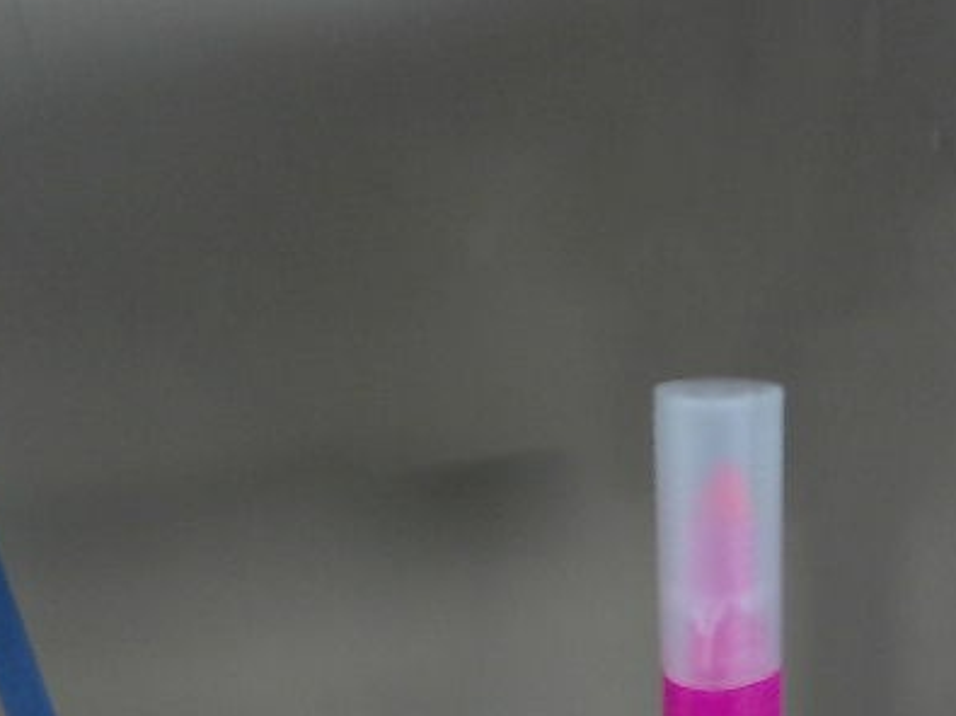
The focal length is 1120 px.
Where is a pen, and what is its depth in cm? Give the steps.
Position in the image: (717, 426)
Edge pixels: (664, 712), (780, 712)
Size in pixels = 780 − 664 = 116 px
Actual size ≈ 1.4 cm
Depth = focal length × actual size / size in pixels = 1120 × 1.4 / 116 = 13.5 cm
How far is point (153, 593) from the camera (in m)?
0.20
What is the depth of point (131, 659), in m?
0.21
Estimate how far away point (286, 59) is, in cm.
17.4
